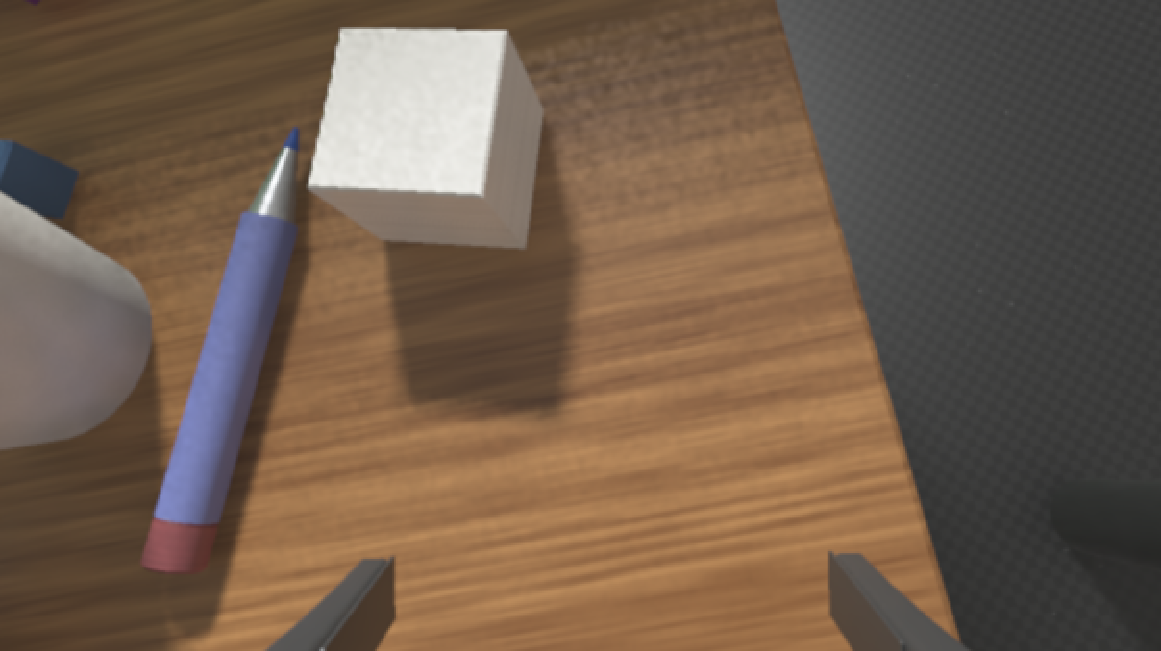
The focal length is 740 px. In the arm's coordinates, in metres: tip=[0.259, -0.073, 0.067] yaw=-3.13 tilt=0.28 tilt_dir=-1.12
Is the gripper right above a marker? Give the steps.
Marker: pixel (225, 377)
Going straight down, the gripper lands at: (637, 552)
Gap right in the picture: about -0.121 m
Gap up in the picture: about 0.051 m
Picture right, in the arm's axes = (cos(yaw), sin(yaw)) = (cos(-3.13), sin(-3.13)) = (-1.000, -0.012)
Picture up, in the arm's axes = (-sin(yaw), cos(yaw)) = (0.012, -1.000)
Move = gap right * picture right + gap up * picture up = -0.121 * (-1.000, -0.012) + 0.051 * (0.012, -1.000) = (0.122, -0.050) m
Goal = tip + move = (0.259, -0.073) + (0.122, -0.050) = (0.381, -0.123) m
Distance to move = sqrt(0.122^2 + (-0.050)^2) = 0.132 m
Lined up (within 0.02 m)? 0.132 >= 0.02, so no
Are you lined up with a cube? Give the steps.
Cube: pixel (429, 137)
Going straight down, the gripper lands at: (637, 552)
Gap right in the picture: about -0.049 m
Gap up in the picture: about 0.110 m
Picture right, in the arm's axes = (cos(yaw), sin(yaw)) = (cos(-3.13), sin(-3.13)) = (-1.000, -0.012)
Picture up, in the arm's axes = (-sin(yaw), cos(yaw)) = (0.012, -1.000)
Move = gap right * picture right + gap up * picture up = -0.049 * (-1.000, -0.012) + 0.110 * (0.012, -1.000) = (0.050, -0.109) m
Goal = tip + move = (0.259, -0.073) + (0.050, -0.109) = (0.309, -0.182) m
Distance to move = sqrt(0.050^2 + (-0.109)^2) = 0.120 m
Lined up (within 0.02 m)? 0.120 >= 0.02, so no
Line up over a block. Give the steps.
Block: pixel (33, 179)
Going straight down, the gripper lands at: (637, 552)
Gap right in the picture: about -0.200 m
Gap up in the picture: about 0.119 m
Picture right, in the arm's axes = (cos(yaw), sin(yaw)) = (cos(-3.13), sin(-3.13)) = (-1.000, -0.012)
Picture up, in the arm's axes = (-sin(yaw), cos(yaw)) = (0.012, -1.000)
Move = gap right * picture right + gap up * picture up = -0.200 * (-1.000, -0.012) + 0.119 * (0.012, -1.000) = (0.201, -0.117) m
Goal = tip + move = (0.259, -0.073) + (0.201, -0.117) = (0.460, -0.190) m
Distance to move = sqrt(0.201^2 + (-0.117)^2) = 0.233 m
Already lined up (within 0.02 m)? 0.233 >= 0.02, so no
